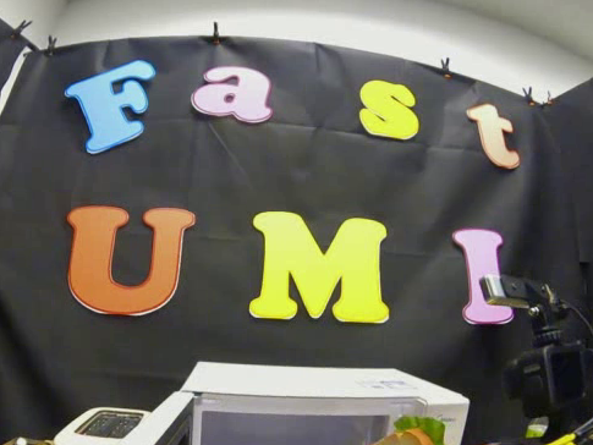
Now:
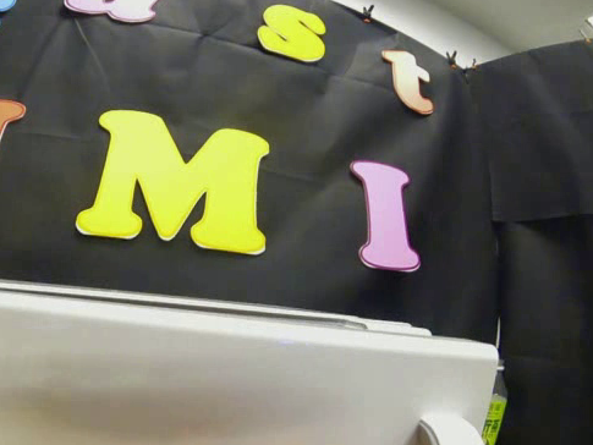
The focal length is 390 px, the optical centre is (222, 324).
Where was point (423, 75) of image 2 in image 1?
[506, 125]
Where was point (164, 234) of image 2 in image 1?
[313, 313]
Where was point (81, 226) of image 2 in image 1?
[253, 312]
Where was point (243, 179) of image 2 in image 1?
[369, 262]
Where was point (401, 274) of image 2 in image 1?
[498, 326]
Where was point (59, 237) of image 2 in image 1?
[237, 320]
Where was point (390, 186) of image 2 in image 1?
[486, 249]
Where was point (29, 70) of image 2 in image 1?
[186, 178]
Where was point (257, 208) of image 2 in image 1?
[381, 285]
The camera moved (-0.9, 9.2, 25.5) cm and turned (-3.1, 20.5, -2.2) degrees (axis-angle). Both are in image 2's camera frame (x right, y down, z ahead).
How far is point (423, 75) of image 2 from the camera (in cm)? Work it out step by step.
Same point in image 1: (506, 125)
Lens distortion: too large to triangulate
Depth: about 82.2 cm
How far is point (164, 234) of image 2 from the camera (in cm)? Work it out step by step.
Same point in image 1: (313, 313)
Lens distortion: too large to triangulate
Depth: about 62.5 cm
